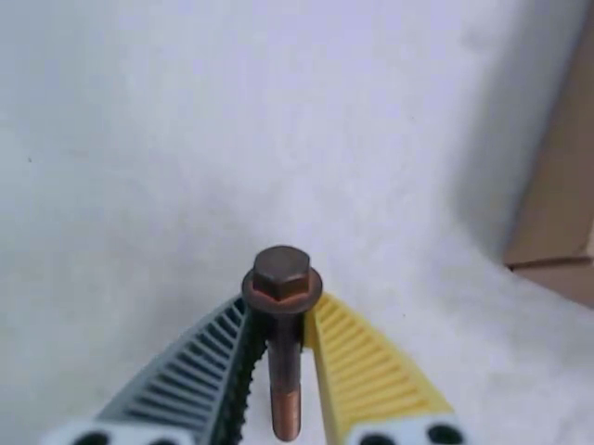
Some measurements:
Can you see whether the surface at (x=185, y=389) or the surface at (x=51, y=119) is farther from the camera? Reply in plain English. Comparing the surface at (x=51, y=119) and the surface at (x=185, y=389), the more distant object is the surface at (x=51, y=119).
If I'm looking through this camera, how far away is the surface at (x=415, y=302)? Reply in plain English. Along the camera's viewing axis, the surface at (x=415, y=302) is 16.1 cm out.
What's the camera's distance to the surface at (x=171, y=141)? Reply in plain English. The z-distance from the camera to the surface at (x=171, y=141) is 16.7 cm.
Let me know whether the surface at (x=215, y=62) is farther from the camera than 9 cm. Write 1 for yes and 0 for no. 1
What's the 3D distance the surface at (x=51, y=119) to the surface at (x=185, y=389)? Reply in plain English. Between the surface at (x=51, y=119) and the surface at (x=185, y=389), the distance is 13.1 cm.
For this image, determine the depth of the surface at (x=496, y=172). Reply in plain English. The surface at (x=496, y=172) appears at a camera distance of 17.4 cm.
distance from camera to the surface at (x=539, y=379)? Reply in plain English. Seen from the camera, the surface at (x=539, y=379) lies at a depth of 15.9 cm.
